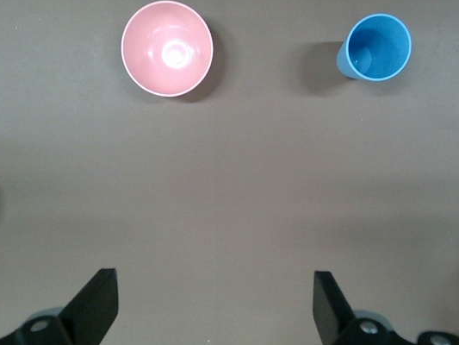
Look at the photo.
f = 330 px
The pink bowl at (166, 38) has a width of 13.6 centimetres.
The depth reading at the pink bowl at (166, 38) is 52.2 centimetres.
